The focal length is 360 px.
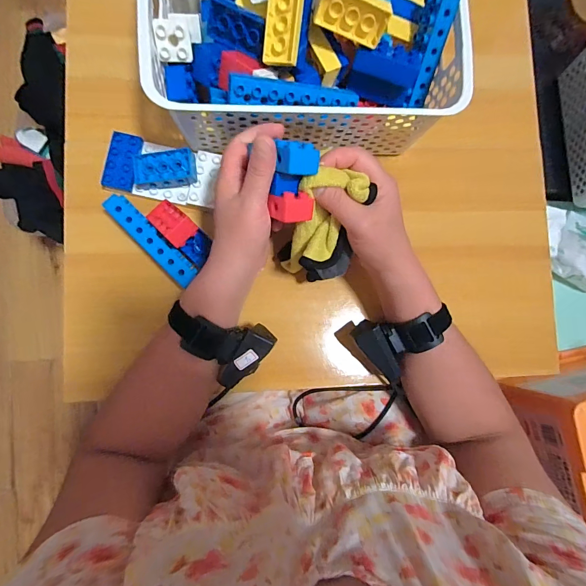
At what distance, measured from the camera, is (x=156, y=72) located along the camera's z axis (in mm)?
343

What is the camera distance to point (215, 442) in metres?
0.41

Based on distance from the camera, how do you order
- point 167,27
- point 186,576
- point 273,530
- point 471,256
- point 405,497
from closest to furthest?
point 186,576, point 273,530, point 405,497, point 167,27, point 471,256

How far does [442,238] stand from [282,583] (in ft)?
1.37

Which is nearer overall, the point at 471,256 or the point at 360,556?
the point at 360,556

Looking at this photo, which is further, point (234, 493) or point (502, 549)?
point (234, 493)

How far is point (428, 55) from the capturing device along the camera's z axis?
386 millimetres

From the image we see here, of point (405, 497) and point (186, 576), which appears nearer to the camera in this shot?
point (186, 576)

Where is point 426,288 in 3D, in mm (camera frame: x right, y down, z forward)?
(136, -4, 361)

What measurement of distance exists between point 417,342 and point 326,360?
350mm

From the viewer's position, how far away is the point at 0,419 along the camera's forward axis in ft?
2.73

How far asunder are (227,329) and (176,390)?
0.274 feet

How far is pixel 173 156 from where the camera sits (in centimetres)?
39.6

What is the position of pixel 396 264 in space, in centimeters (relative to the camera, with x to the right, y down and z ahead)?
(9.9, -2.7, 34.2)

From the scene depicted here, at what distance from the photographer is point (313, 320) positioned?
2.319 ft

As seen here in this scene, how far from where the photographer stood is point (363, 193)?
1.023 ft

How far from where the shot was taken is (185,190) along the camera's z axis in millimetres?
418

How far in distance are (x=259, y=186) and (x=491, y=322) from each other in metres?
0.34

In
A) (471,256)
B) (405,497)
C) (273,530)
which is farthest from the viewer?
(471,256)

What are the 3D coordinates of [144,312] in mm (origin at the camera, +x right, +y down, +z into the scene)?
(-178, 25, 431)

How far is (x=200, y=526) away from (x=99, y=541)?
0.07 m

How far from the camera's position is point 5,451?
83.1 centimetres

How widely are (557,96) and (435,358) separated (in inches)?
26.88
